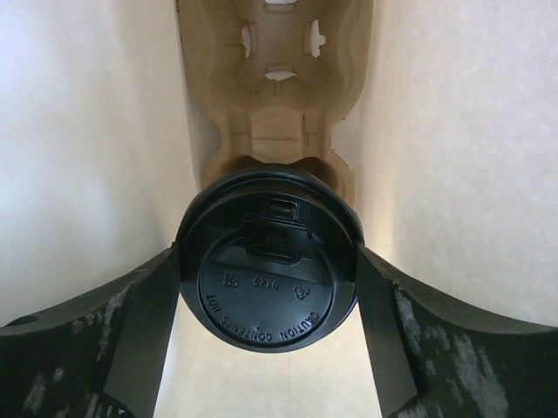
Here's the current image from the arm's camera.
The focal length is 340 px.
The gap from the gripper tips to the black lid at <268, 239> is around 1 cm.
